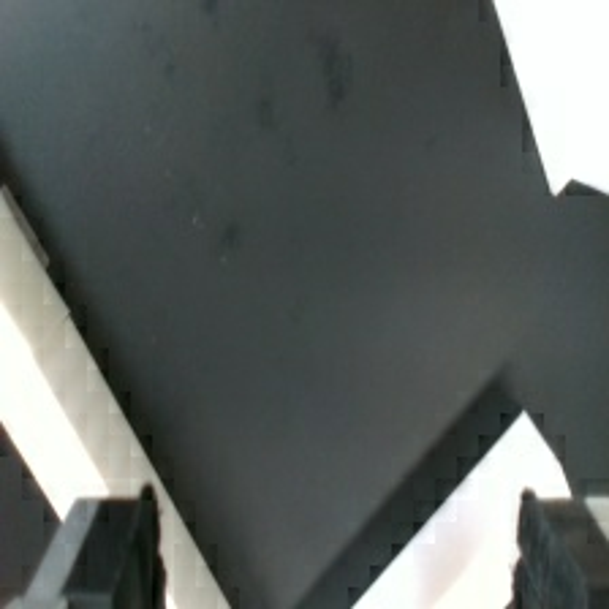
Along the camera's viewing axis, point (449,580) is nineteen centimetres out.
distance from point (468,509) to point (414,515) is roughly three centimetres
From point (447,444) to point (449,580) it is four centimetres.
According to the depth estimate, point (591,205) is twenty centimetres from the camera.
